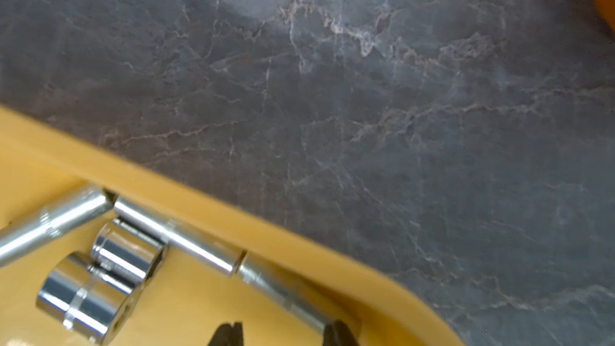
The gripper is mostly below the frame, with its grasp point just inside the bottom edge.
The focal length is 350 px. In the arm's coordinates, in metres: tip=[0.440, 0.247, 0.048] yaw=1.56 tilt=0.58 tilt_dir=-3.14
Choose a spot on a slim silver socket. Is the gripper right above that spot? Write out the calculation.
Slim silver socket: at (281, 290)
Spot straight below the gripper: (283, 312)
Error right in the image: about -0.001 m
Error up in the image: about 0.007 m
Image right, in the arm's axes = (cos(yaw), sin(yaw)) = (cos(1.56), sin(1.56)) = (0.011, 1.000)
Image up, in the arm's axes = (-sin(yaw), cos(yaw)) = (-1.000, 0.011)
Move = error right * image right + error up * image up = -0.001 * (0.011, 1.000) + 0.007 * (-1.000, 0.011) = (-0.007, -0.001) m
Target = tip + move = (0.440, 0.247) + (-0.007, -0.001) = (0.433, 0.246) m
Distance to move = sqrt((-0.007)^2 + (-0.001)^2) = 0.007 m
Lined up (within 0.02 m)? 0.007 < 0.02, so yes
